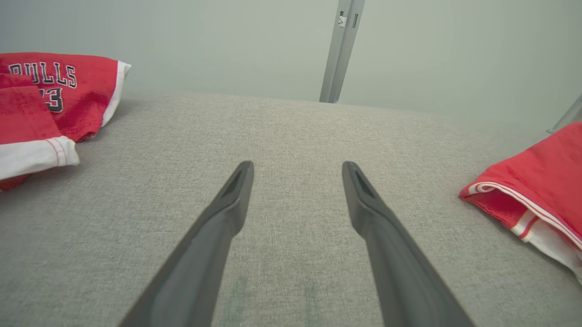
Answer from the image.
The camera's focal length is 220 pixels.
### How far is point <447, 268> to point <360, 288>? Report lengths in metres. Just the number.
0.079

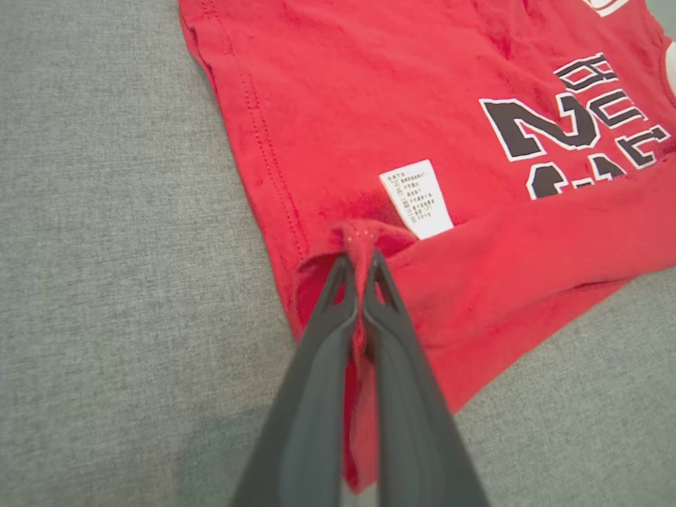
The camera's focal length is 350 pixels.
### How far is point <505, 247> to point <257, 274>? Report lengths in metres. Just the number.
0.114

